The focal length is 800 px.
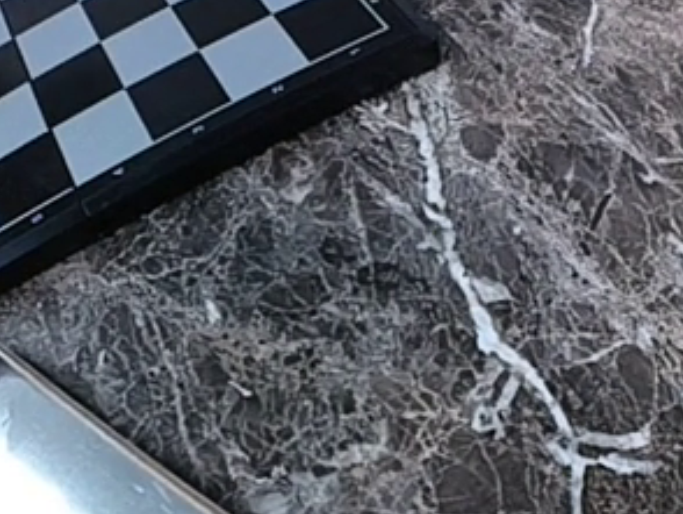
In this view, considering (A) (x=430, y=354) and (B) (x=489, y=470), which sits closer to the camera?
(B) (x=489, y=470)

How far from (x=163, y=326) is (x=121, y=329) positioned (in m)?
0.01

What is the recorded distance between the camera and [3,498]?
233mm

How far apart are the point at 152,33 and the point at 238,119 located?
0.06 m

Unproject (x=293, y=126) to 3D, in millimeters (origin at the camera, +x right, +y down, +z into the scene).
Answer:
(-17, -47, 287)

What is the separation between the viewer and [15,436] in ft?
0.80

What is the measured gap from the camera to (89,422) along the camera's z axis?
0.765 feet

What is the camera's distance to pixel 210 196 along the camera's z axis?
0.925 feet

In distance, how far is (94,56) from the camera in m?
0.30

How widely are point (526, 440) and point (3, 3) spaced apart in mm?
288

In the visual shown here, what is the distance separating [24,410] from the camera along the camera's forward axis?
24.7 centimetres

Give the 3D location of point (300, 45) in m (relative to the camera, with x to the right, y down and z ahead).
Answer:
(-0.015, -0.079, 0.290)

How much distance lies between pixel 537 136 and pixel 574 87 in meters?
0.03

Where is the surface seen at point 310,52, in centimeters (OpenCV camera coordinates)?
(-1.1, -7.5, 28.8)

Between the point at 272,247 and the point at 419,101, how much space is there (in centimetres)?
7.9

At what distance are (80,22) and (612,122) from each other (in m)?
0.22

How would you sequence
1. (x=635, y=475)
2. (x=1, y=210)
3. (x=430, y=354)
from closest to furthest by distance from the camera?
(x=635, y=475) → (x=430, y=354) → (x=1, y=210)

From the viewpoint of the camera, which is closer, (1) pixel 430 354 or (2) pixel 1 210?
(1) pixel 430 354

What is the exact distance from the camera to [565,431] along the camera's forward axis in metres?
0.23

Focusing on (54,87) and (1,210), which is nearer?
(1,210)

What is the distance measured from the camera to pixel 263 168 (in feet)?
0.93

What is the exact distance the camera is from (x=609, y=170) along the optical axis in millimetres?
268

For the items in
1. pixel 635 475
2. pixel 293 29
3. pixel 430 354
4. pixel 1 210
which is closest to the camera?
pixel 635 475
